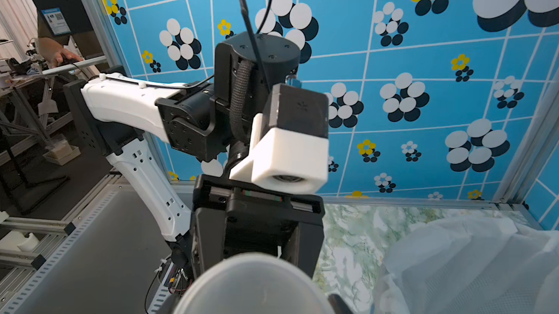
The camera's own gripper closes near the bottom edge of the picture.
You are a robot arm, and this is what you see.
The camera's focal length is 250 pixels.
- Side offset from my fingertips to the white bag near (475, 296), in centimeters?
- right: 29 centimeters
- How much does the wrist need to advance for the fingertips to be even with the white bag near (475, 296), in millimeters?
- around 158 millimeters
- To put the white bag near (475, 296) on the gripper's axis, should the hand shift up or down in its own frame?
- down
